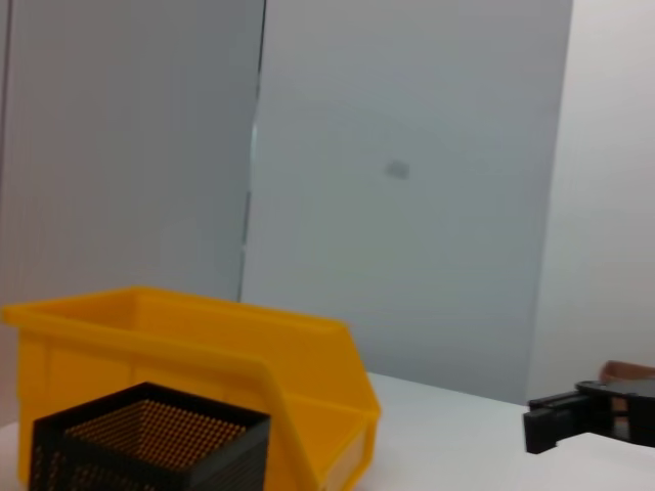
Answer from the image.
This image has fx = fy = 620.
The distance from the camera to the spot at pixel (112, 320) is 48.2 cm.
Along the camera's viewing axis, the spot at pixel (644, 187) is 240.1 cm out.
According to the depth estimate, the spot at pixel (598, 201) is 243.4 cm from the camera.
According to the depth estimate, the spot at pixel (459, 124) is 82.3 cm from the camera.
